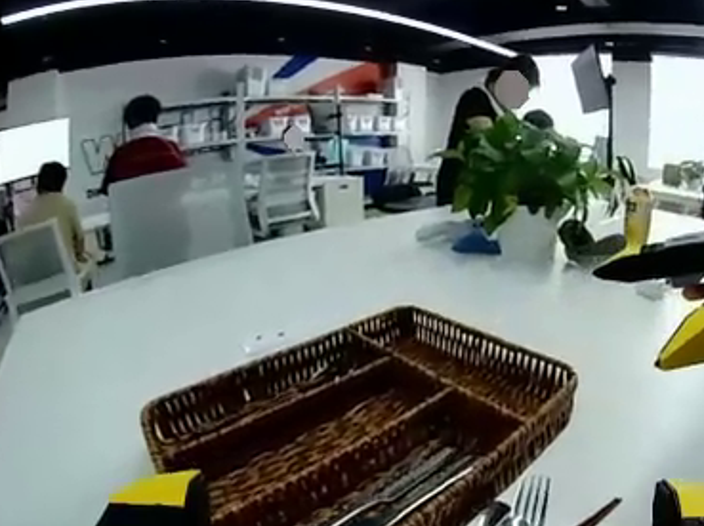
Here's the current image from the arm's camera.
Query: Depth-wise, pixel (x=550, y=141) or pixel (x=445, y=502): which comes first?
Result: pixel (x=445, y=502)
Query: Quick sanity check: pixel (x=113, y=437) more than 800 millimetres out from the camera?
Result: no
Query: Please tell me the depth of pixel (x=227, y=248) as seen from the camera. (in millimetres) A rough figure will do. Say it as you would aloud.
Result: one thousand two hundred six millimetres
Query: Estimate the real-world distance between pixel (x=550, y=141) and pixel (x=268, y=111). (in millimetres) A rough figure will do. Say it as you would aloud.
Result: three thousand nine hundred fifty millimetres
Query: Distance from pixel (x=113, y=437) to pixel (x=334, y=437) in millimetres? A rough figure will do. Say it as you would aloud.
Result: two hundred fifty-eight millimetres
Query: Please determine whether pixel (x=268, y=111) is closer to the camera than pixel (x=334, y=437).
Result: no
Query: Please tell me the depth of pixel (x=455, y=292) as seen from the camera. (in millimetres) A rough figure will do. Say it as you would aloud.
Result: six hundred eighty-eight millimetres
Query: Please estimate how far pixel (x=455, y=292) lies from pixel (x=445, y=502). (in millimetres) A rough figure will do. Say it as you would aloud.
Result: four hundred ninety-seven millimetres
